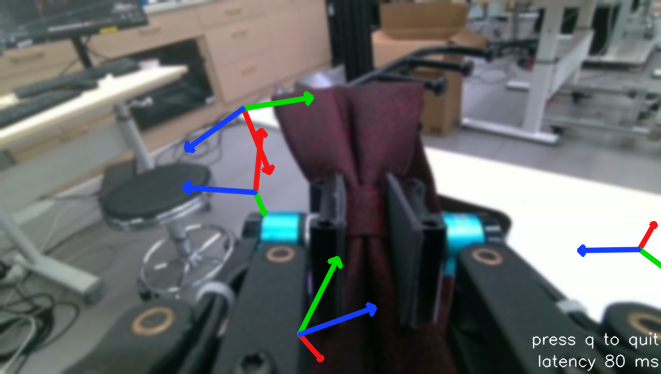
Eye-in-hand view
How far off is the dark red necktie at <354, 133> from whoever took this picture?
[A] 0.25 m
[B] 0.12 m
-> [B]
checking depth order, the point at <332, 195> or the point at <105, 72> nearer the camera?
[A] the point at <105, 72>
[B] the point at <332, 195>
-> [B]
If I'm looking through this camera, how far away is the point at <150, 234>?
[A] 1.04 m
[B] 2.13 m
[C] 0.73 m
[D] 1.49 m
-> [D]
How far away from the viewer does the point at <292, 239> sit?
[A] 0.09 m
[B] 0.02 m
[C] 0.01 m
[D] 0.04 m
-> [A]
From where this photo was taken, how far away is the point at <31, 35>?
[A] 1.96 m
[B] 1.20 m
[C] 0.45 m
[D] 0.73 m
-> [B]
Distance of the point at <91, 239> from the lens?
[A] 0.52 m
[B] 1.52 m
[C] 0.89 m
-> [B]
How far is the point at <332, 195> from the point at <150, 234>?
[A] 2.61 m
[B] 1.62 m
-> [B]
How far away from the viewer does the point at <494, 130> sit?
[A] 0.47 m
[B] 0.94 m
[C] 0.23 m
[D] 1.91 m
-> [D]
